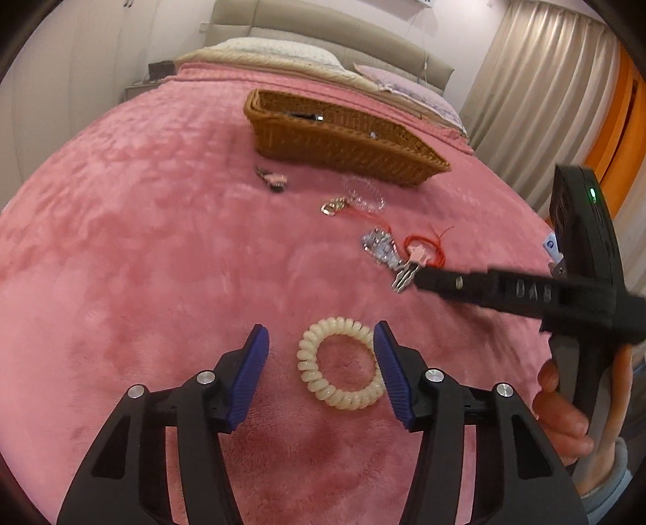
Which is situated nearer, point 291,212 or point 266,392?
point 266,392

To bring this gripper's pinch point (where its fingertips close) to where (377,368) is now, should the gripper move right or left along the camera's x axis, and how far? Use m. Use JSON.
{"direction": "right", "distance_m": 0.031}

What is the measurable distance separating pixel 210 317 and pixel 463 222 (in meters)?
0.353

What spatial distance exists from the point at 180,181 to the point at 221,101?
38.9 cm

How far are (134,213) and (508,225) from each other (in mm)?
628

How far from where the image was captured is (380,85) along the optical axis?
102.7 cm

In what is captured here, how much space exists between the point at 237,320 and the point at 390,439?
10.5cm

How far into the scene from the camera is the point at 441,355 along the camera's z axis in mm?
152

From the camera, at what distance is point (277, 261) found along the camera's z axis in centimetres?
16.4

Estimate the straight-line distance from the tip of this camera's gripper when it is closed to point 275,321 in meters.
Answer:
0.027

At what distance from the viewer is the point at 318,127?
0.227 metres

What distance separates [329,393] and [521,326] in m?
0.239

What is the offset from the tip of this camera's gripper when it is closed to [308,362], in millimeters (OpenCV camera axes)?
(-7, 13, -12)

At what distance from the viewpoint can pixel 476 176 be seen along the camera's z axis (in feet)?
2.272

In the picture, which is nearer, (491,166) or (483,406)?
(483,406)

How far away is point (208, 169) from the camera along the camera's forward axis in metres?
0.218

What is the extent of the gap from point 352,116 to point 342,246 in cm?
31.1

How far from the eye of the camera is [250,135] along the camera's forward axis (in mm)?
306

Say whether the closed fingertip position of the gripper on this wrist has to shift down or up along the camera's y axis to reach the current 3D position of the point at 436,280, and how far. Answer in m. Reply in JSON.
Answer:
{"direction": "up", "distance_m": 0.025}

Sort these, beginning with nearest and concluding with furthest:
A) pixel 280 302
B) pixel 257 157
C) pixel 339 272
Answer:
pixel 280 302 < pixel 339 272 < pixel 257 157

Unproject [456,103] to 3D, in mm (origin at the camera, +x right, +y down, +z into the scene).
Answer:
(1305, -1616, 1790)

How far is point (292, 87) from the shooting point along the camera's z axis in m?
0.768

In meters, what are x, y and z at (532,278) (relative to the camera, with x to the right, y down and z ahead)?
(0.105, 0.006, 0.092)

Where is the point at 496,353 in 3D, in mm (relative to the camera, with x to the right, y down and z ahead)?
(150, 75, 168)

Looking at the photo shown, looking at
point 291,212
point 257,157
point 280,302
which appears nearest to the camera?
point 280,302

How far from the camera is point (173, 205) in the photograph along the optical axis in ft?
0.554

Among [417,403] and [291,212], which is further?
[291,212]
